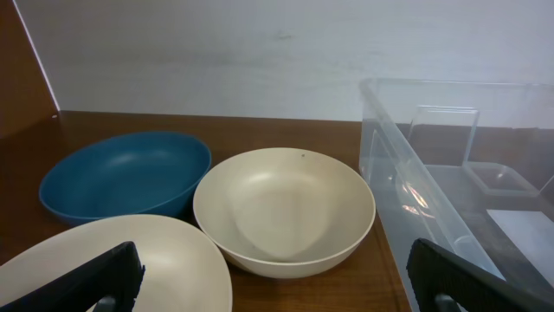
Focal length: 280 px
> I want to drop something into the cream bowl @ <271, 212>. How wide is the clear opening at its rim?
Approximately 19.1 cm.
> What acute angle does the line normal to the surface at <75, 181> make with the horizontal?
Approximately 33°.
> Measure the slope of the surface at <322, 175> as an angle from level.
Approximately 61°.
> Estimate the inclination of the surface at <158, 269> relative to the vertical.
Approximately 54°.
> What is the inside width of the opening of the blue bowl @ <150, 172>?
Approximately 19.3 cm.
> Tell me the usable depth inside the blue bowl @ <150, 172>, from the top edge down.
Approximately 4.6 cm.
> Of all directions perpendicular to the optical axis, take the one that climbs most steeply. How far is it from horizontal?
Approximately 59°.
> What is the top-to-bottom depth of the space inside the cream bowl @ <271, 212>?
Approximately 4.9 cm.
